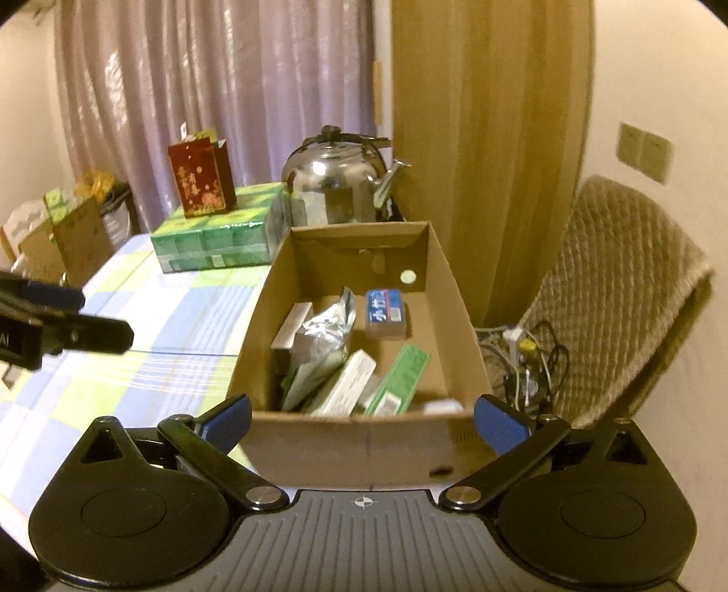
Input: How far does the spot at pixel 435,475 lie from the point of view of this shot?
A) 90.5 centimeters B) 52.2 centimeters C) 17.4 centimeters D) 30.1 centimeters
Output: D)
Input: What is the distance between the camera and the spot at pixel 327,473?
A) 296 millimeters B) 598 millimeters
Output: A)
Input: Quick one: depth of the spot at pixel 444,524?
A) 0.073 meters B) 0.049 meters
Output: B)
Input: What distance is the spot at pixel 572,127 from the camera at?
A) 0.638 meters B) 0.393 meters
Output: A)
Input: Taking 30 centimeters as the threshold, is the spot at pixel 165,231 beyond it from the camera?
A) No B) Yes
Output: B)
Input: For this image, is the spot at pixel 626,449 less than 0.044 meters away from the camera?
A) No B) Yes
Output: A)
